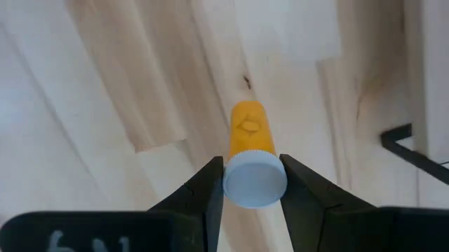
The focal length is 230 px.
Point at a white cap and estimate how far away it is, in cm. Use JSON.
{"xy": [255, 179], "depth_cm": 9.3}
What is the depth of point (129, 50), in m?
0.17
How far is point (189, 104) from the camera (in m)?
0.18
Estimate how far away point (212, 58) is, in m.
0.17
